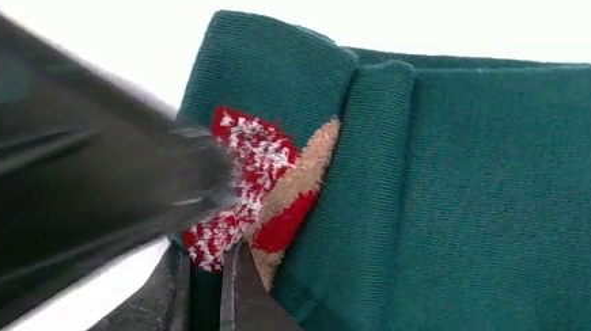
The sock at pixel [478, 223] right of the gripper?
yes
